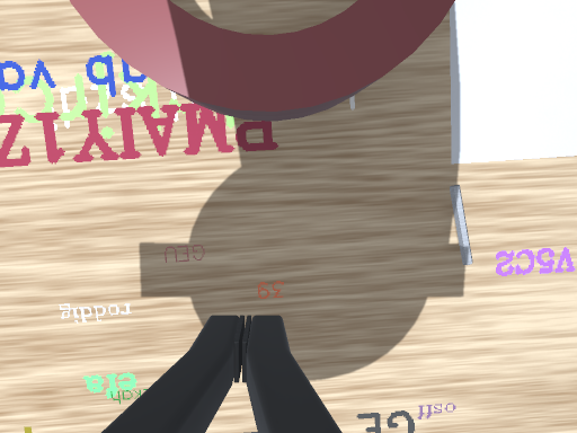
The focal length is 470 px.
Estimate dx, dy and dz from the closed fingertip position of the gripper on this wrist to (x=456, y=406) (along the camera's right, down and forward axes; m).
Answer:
(0.081, 0.041, 0.044)

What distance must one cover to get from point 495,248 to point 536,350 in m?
0.046

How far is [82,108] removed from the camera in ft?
0.549

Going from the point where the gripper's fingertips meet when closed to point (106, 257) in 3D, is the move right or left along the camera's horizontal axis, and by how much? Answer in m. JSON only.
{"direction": "left", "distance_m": 0.055}

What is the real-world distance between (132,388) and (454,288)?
13.2cm

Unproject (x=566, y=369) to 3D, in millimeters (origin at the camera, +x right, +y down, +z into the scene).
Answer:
(111, 61, 187)

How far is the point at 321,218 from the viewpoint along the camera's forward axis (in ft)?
0.576

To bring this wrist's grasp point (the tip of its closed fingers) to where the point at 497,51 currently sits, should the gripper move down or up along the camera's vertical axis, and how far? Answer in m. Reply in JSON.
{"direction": "up", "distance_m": 0.095}

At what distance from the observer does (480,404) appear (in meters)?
0.189

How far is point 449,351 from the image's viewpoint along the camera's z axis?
0.185 metres

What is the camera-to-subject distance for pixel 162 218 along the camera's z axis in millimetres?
174

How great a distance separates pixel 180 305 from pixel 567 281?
0.493 feet

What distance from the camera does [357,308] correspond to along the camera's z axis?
18.1 centimetres

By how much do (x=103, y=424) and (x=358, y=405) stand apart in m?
0.102

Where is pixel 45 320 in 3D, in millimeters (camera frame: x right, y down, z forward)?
(-93, 40, 179)

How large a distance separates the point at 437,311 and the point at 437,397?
3.6 centimetres

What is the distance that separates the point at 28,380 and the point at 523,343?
195 millimetres

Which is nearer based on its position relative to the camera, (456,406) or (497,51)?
(497,51)

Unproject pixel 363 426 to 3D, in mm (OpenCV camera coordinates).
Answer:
(30, 85, 189)

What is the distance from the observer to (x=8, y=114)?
0.548ft

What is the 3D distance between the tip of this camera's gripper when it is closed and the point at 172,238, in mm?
51

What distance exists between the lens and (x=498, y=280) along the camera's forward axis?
0.594ft

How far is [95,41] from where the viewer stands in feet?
0.538
